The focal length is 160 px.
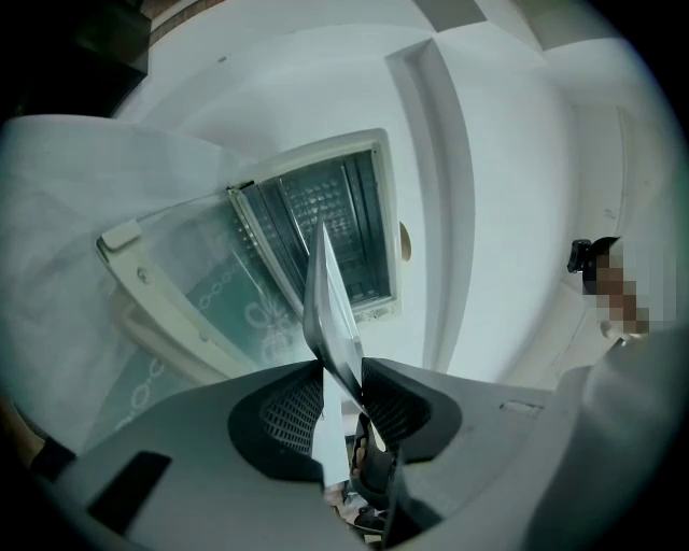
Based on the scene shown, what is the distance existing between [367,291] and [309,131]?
580 mm

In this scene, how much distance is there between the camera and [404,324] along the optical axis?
92.4 cm

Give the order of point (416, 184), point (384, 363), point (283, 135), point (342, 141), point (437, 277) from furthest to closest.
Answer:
point (437, 277) > point (416, 184) > point (283, 135) > point (342, 141) > point (384, 363)

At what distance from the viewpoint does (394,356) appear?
1054mm

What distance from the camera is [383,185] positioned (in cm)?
22.5

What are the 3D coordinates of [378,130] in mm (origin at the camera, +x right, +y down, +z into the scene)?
(47, -205, 180)

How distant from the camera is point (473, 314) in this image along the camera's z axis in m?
0.801

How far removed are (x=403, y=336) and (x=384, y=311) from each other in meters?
0.706

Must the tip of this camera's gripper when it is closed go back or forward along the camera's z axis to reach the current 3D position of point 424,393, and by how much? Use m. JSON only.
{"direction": "back", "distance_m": 0.052}

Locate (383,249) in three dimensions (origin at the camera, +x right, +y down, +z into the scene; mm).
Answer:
(74, -53, 301)

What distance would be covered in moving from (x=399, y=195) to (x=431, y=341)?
1013 mm

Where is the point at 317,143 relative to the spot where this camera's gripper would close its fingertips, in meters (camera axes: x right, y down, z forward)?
(-0.046, -0.235, 0.073)

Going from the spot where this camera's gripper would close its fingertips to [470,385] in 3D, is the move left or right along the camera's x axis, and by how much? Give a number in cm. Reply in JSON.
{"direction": "right", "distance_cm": 5.0}

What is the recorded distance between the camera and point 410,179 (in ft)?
1.895

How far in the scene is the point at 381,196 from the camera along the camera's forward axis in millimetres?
238

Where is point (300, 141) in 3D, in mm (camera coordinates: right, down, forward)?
(-155, -479, 465)

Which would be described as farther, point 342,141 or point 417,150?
point 417,150

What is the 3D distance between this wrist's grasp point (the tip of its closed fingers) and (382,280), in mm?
266

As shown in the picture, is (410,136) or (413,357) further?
(413,357)

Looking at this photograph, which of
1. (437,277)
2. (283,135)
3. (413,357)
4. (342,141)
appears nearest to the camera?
(342,141)

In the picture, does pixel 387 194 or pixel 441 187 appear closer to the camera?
pixel 387 194

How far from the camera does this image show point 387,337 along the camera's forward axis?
0.945 metres

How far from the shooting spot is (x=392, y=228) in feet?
0.870

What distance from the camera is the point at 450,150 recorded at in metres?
0.493

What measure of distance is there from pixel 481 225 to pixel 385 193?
2.031ft

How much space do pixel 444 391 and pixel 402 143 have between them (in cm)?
75.2

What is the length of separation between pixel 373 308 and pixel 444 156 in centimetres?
70.6
